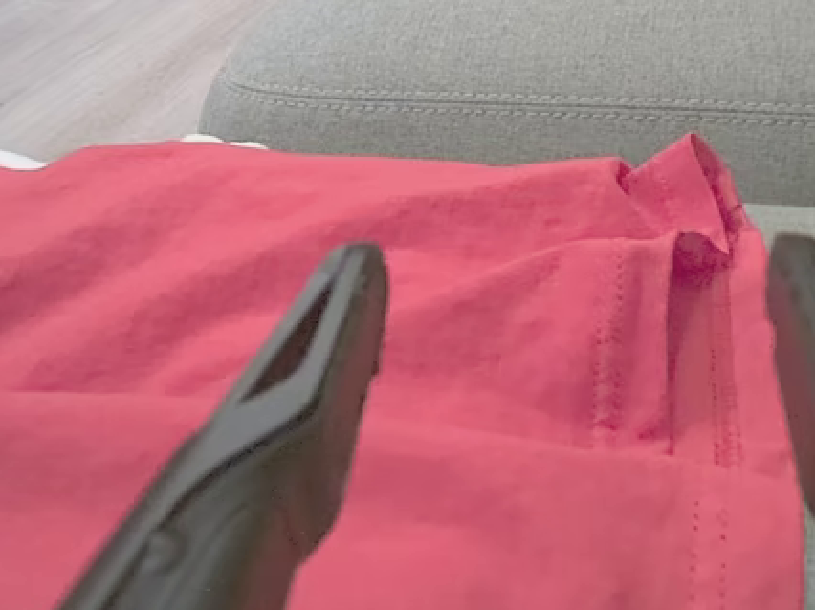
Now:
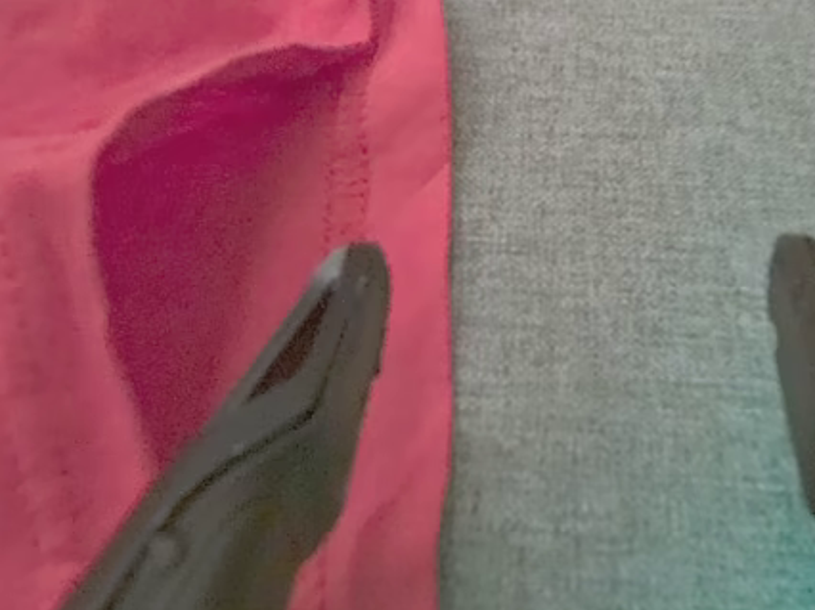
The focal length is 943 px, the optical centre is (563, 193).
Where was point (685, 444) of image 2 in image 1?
out of view
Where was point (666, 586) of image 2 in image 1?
out of view
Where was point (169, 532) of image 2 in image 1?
on the gripper
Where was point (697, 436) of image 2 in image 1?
out of view
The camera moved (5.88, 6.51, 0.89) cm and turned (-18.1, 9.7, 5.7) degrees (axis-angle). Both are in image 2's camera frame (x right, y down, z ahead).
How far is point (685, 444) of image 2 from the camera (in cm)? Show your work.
In image 1: out of view, so can't triangulate
Depth ≈ 11.1 cm
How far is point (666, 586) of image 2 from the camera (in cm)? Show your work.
In image 1: out of view, so can't triangulate
Depth ≈ 10.1 cm
